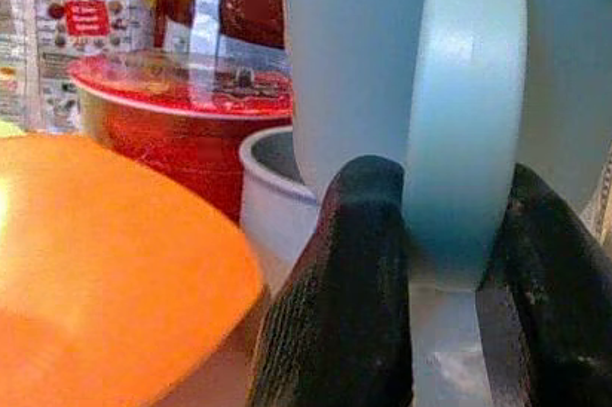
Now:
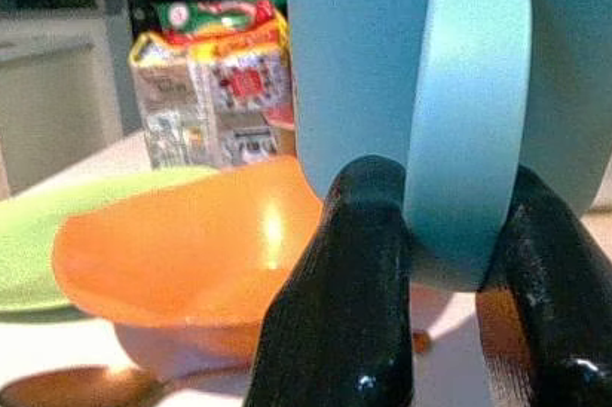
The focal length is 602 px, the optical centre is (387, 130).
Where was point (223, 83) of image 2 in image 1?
[54, 12]
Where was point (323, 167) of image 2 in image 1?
moved
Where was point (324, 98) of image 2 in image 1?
moved
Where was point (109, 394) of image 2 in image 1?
out of view
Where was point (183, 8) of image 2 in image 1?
out of view
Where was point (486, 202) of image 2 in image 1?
moved
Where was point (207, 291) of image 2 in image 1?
out of view
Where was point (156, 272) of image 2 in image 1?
out of view
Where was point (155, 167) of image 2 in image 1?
out of view
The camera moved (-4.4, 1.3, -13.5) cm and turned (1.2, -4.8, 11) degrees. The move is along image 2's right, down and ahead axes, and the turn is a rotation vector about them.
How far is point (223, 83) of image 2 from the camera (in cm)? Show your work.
Same point in image 1: (54, 12)
Lens distortion: small
Corrected for the turn = (54, 12) rotated by (-1.2, 4.8, -11) degrees = (103, 88)
Shift in x = 103 - 223 = -120 px
Pixels from centre = 103 - 387 = -284 px
Depth = (focal length · move right - pixels from centre · move ahead) / shift = (602 · (-4.4) - (-284) · (-13.5)) / (-120) = (-2648.8 - 3834) / (-120) = -6482.8 / (-120) = 54.0 cm
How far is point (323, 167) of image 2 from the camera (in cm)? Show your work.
Same point in image 1: it moved, so can't triangulate
Estimated depth ≈ 13.5 cm
